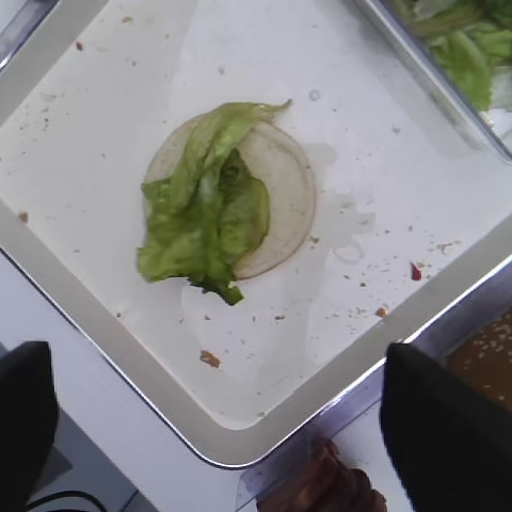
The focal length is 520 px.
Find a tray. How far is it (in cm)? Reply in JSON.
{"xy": [57, 144], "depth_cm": 30.6}
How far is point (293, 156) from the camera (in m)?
0.278
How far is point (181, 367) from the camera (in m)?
0.316
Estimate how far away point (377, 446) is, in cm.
30.8
